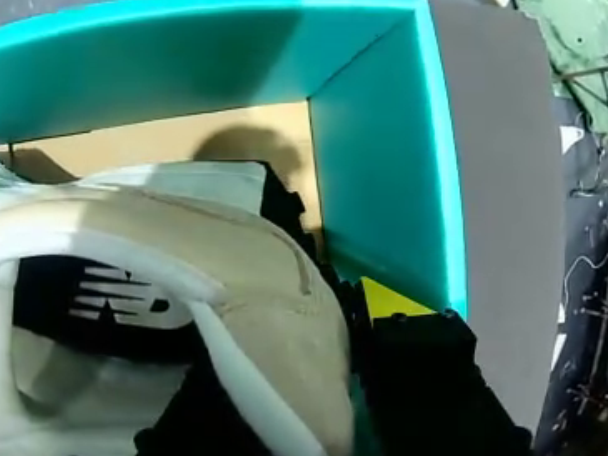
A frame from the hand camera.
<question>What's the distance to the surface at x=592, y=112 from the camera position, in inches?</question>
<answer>51.2 in</answer>
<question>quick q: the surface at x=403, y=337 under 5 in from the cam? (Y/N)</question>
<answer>Y</answer>
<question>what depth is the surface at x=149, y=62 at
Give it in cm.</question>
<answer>10.6 cm</answer>
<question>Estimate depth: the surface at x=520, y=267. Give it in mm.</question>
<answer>308 mm</answer>
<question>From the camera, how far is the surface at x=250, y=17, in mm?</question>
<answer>86 mm</answer>
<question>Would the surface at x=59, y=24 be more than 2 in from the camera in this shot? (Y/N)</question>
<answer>Y</answer>
